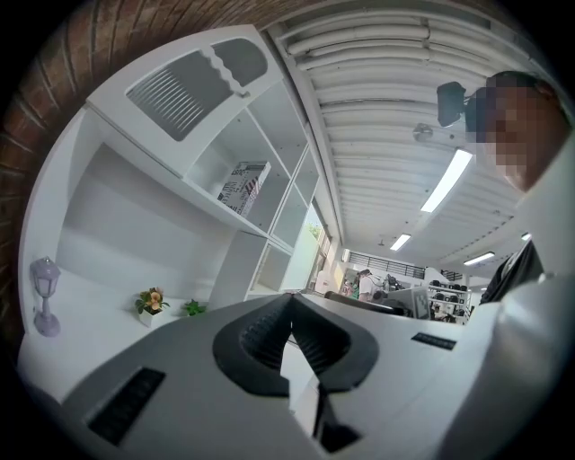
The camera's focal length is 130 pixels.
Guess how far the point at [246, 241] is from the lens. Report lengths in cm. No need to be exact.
Depth: 64 cm.
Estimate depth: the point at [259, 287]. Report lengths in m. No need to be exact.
Somewhere near 0.68 m.
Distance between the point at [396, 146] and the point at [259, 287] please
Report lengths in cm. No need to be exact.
It's about 221 cm.
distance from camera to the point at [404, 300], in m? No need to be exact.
Looks like 0.16 m.
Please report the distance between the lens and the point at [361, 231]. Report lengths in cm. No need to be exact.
It's about 423 cm away.
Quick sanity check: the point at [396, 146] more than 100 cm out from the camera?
yes
